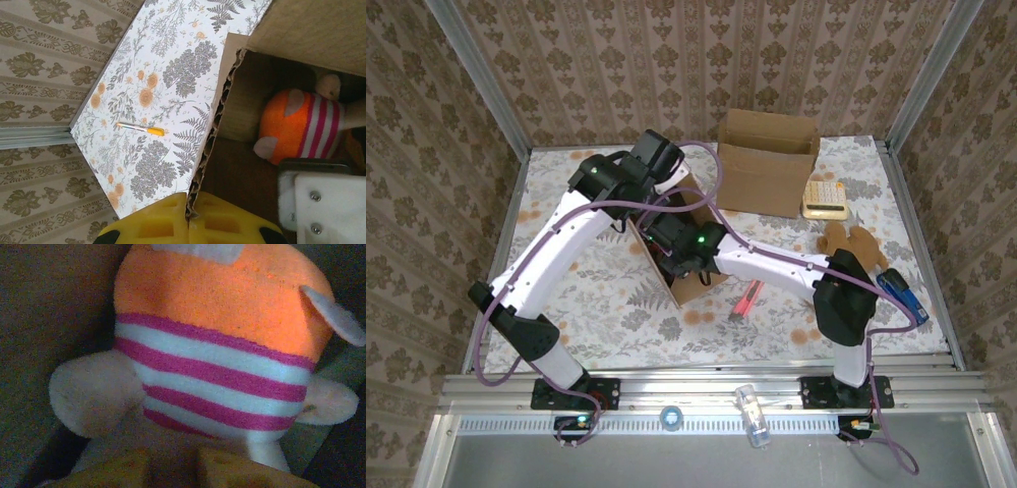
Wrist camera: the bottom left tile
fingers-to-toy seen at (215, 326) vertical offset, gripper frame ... 4.6 cm up
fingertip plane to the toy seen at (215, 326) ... 0.6 cm
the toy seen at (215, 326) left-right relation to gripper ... right
